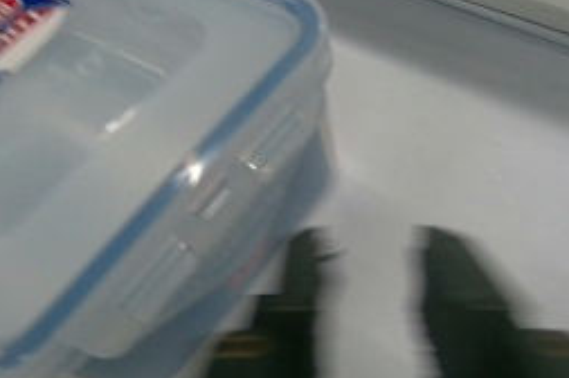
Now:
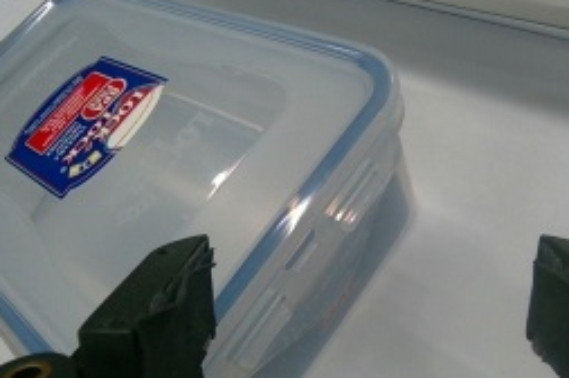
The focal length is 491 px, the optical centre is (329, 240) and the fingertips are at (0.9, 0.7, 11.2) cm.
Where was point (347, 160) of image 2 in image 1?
[266, 105]
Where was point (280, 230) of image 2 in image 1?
[185, 175]
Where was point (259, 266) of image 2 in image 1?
[161, 212]
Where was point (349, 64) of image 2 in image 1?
[277, 5]
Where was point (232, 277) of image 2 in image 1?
[131, 221]
